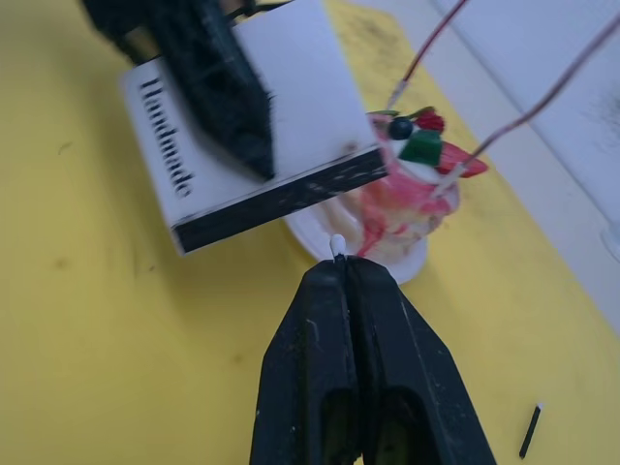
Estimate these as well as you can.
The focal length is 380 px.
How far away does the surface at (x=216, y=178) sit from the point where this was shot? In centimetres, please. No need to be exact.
Maybe 14 cm.

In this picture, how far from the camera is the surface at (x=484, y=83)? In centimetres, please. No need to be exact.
That's 66 cm.

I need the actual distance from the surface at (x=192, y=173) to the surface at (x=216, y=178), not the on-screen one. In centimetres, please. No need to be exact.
~1 cm

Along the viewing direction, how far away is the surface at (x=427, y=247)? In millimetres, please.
The camera is 295 mm from the surface at (x=427, y=247).

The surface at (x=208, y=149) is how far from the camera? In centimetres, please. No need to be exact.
Approximately 15 cm.

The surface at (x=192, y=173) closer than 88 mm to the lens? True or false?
false

